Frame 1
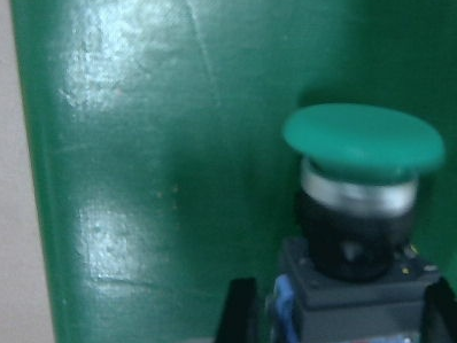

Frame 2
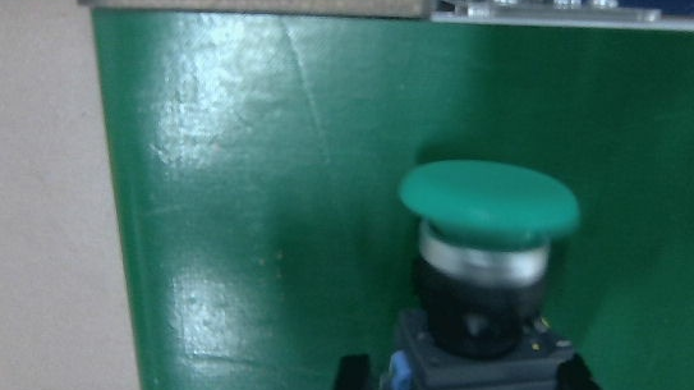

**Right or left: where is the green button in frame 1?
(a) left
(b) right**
b

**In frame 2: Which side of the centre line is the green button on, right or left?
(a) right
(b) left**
a

